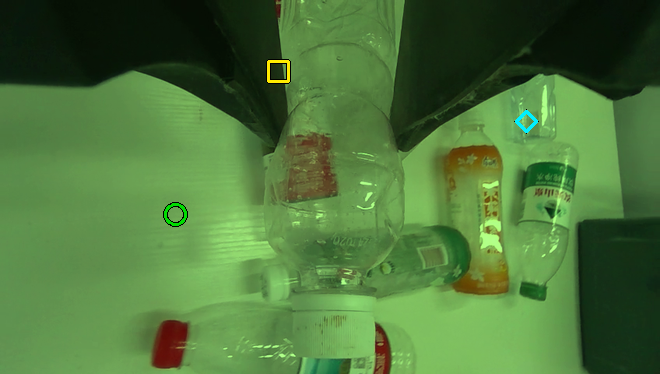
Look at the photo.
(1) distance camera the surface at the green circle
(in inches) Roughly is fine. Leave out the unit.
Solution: 11
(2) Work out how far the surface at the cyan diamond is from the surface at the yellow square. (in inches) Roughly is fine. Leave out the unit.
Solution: 19
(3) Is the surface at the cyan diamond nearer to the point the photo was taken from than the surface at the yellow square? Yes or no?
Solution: No.
